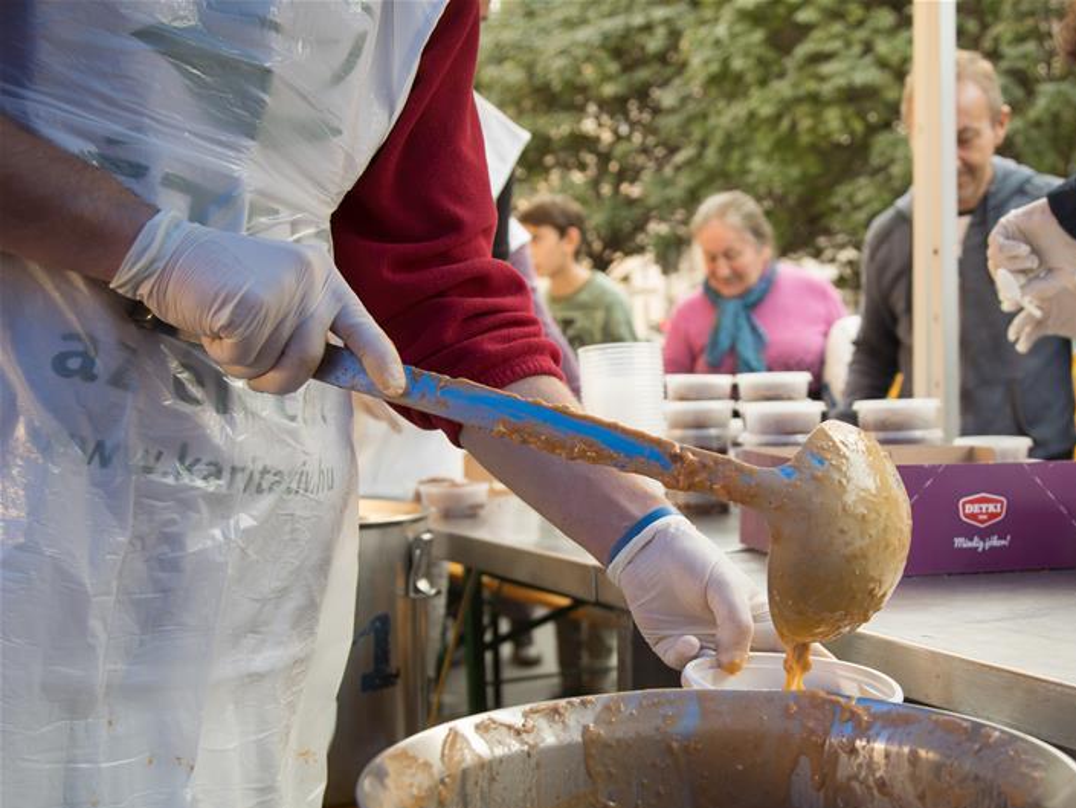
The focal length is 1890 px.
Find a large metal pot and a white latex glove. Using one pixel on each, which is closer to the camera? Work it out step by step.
Large metal pot: pixel (385, 642), depth ≈ 206.0 cm
White latex glove: pixel (254, 303), depth ≈ 119.3 cm
Comparison: 119.3 < 206.0
Answer: white latex glove
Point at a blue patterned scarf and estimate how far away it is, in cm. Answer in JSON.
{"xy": [739, 326], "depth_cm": 378.4}
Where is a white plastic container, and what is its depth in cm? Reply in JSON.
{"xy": [776, 677], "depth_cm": 134.8}
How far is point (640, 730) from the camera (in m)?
1.105
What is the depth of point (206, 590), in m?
1.255
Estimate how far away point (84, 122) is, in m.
1.209
